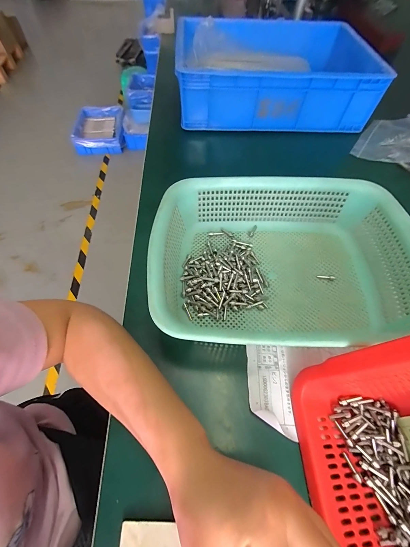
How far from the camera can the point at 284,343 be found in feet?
0.727

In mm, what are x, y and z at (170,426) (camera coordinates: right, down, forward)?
(-27, 120, 192)

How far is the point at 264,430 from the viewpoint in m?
0.253

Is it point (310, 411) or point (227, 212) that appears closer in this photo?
point (310, 411)

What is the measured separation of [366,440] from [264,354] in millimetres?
122

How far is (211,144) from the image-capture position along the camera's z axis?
570 mm

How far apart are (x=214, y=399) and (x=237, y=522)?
0.125 metres

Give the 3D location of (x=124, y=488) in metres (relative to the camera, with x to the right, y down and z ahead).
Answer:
(-0.073, 0.195, 0.222)

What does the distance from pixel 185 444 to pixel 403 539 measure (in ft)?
0.662

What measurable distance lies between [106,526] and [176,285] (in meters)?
0.230

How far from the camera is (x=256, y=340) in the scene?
0.223m

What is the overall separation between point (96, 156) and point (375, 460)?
1.853m

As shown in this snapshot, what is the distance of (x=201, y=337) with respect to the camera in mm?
223

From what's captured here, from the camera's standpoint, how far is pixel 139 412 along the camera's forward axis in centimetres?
20.2

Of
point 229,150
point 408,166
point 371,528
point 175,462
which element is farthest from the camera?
point 229,150

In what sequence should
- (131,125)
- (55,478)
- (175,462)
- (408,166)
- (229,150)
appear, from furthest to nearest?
1. (131,125)
2. (229,150)
3. (408,166)
4. (55,478)
5. (175,462)

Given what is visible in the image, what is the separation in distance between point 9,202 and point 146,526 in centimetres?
167.0

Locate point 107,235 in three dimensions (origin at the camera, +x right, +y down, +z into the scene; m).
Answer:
(-0.514, -0.198, 1.288)

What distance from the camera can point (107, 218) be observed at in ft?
4.324

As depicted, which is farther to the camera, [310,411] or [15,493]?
[310,411]

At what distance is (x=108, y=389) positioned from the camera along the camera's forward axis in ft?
0.714

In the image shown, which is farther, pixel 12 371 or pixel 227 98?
pixel 227 98

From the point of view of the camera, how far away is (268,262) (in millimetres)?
354
